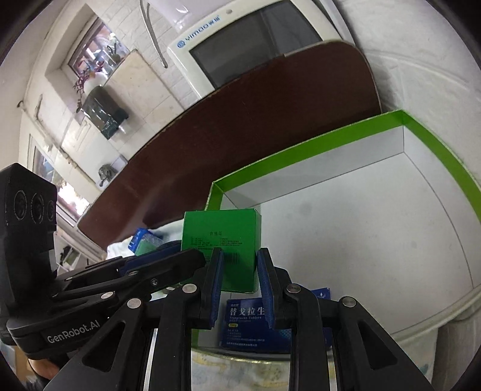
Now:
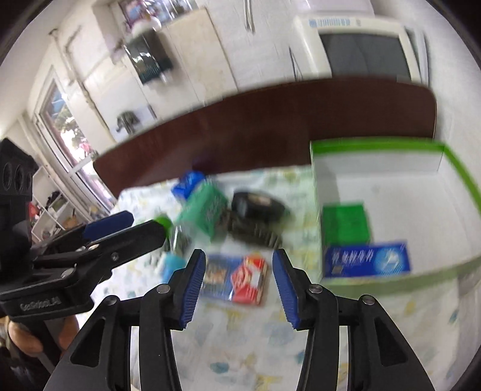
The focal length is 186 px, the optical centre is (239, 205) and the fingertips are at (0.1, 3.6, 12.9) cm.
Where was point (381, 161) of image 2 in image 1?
[311, 169]
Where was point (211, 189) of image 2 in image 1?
[148, 244]
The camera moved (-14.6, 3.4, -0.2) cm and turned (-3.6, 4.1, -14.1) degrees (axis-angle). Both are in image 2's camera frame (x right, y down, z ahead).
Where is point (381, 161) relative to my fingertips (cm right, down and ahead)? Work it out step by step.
In image 1: (311, 169)
Lens distortion: too large to triangulate
Depth by eye: about 22.1 cm
Right of the camera: about 22.3 cm
Down from the camera: about -6.9 cm
Offset = (right, down, depth) - fingertips = (22.3, -6.9, 22.1) - (0.1, 3.6, 12.9) = (22.2, -10.5, 9.2) cm
Between the fingers? no
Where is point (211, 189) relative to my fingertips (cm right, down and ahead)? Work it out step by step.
In image 1: (148, 244)
Lens distortion: too large to triangulate
Depth by eye: about 27.5 cm
Right of the camera = (x - centre x) * depth / focal length = (211 - 239) * 27.5 / 186 = -4.1 cm
Down from the camera = (y - centre y) * depth / focal length = (189 - 205) * 27.5 / 186 = -2.4 cm
Offset = (right, down, depth) - fingertips = (-4.1, -2.4, 27.5) - (0.1, 3.6, 12.9) = (-4.2, -6.0, 14.6) cm
Between the fingers? no
